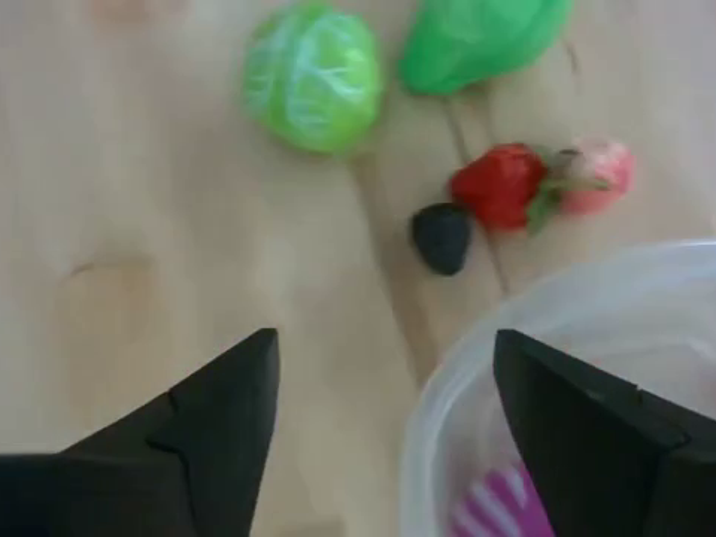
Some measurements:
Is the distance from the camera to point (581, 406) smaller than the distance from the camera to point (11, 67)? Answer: Yes.
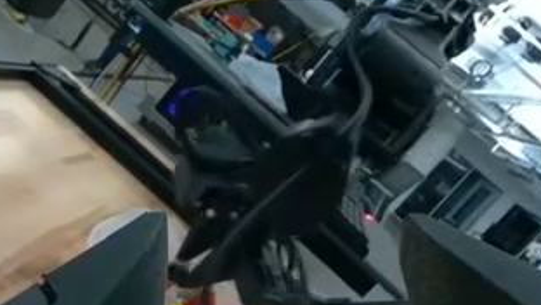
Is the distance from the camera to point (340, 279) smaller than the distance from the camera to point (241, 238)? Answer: No.
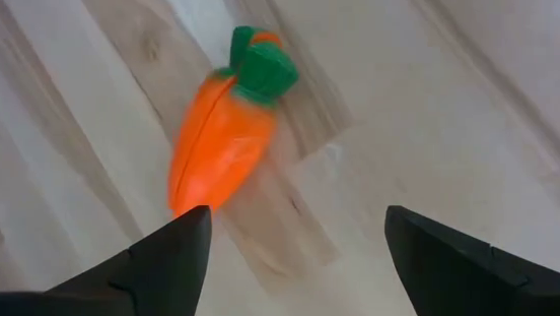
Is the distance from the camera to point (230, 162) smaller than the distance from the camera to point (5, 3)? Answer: Yes.
